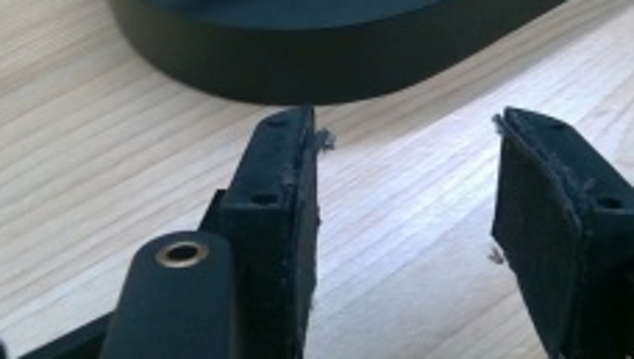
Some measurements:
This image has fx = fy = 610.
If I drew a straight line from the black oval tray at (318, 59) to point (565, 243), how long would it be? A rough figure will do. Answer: 102 mm
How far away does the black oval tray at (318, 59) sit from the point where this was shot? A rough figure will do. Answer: 164 mm
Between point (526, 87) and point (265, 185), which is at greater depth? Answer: point (526, 87)
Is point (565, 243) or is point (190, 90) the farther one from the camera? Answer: point (190, 90)
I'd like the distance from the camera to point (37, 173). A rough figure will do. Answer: 173 mm
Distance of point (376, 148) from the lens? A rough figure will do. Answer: 168 mm
